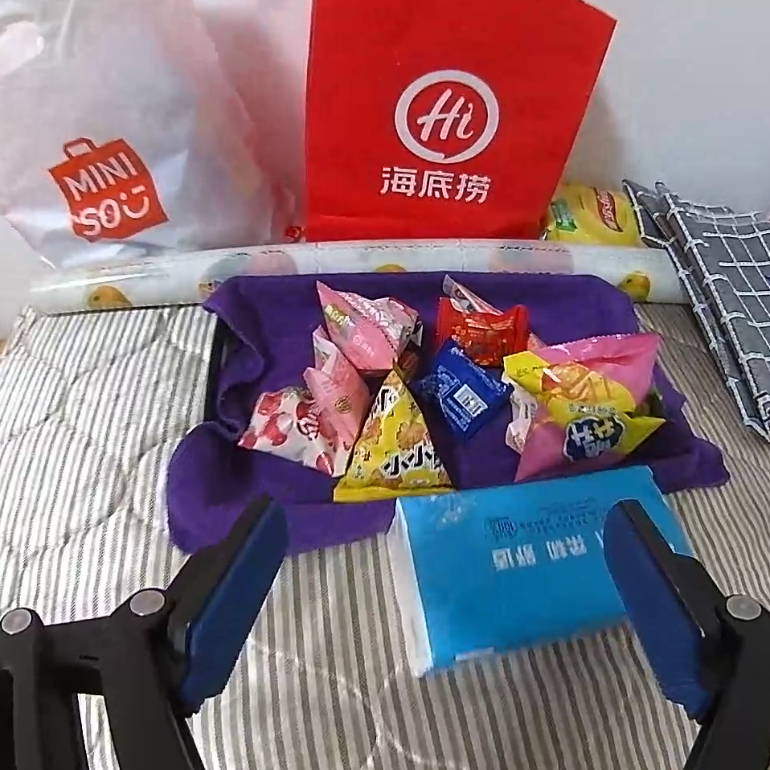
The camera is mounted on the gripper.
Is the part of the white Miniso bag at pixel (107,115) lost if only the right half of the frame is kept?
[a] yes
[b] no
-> [a]
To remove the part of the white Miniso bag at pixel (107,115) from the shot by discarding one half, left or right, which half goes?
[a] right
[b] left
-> [b]
